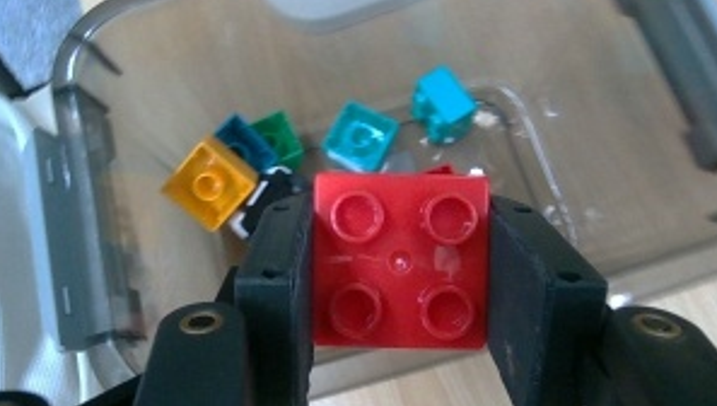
How far does the red brick at (401, 259) lie from the point of view of this shot?
Answer: Approx. 0.11 m.
How far does the surface at (544, 126) lie from the point of view of this shot?
Answer: Approx. 0.32 m.
How far does the surface at (520, 102) lie from the point of view of this shot?
Answer: Approx. 0.32 m.
How far does the surface at (286, 363) lie from the point of view of this shot?
Answer: Approx. 0.08 m.
